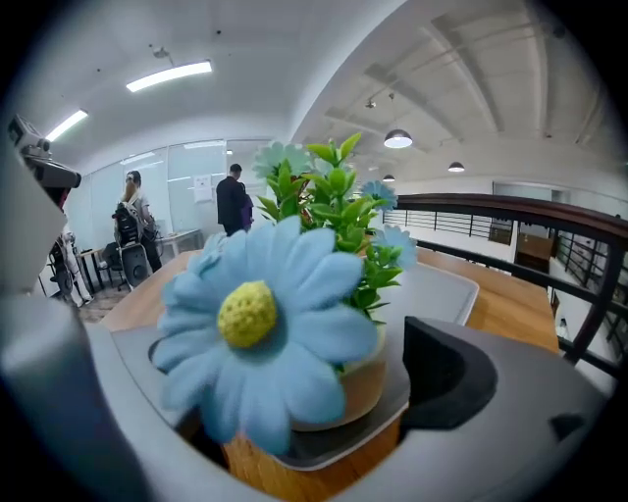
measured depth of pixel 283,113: 2.43 m
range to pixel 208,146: 2.13 m
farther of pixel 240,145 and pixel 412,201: Pixel 240,145
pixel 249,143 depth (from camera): 2.48 m
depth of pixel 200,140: 2.03 m
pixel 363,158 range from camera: 6.01 m
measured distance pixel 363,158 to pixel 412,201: 6.83 m
